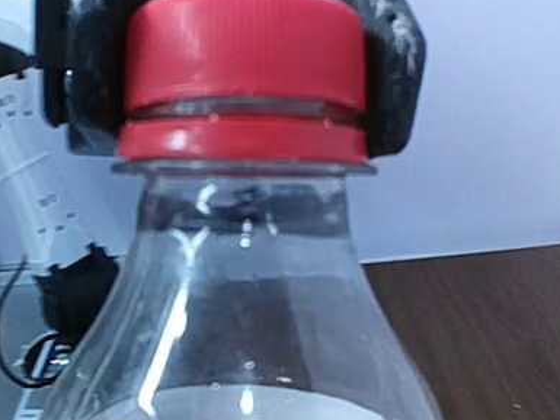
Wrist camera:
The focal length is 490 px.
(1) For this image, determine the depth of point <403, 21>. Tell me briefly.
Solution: Point <403, 21> has a depth from the camera of 2.6 inches.
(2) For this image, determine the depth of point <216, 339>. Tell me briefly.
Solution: Point <216, 339> has a depth from the camera of 2.2 inches.
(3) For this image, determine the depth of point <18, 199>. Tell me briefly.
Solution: Point <18, 199> has a depth from the camera of 16.4 inches.
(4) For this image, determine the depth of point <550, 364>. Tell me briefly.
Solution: Point <550, 364> has a depth from the camera of 19.1 inches.
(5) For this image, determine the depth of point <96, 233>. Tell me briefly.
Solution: Point <96, 233> has a depth from the camera of 28.1 inches.
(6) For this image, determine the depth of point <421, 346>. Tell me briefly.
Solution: Point <421, 346> has a depth from the camera of 21.0 inches.
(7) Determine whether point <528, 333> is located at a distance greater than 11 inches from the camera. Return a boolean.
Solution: True
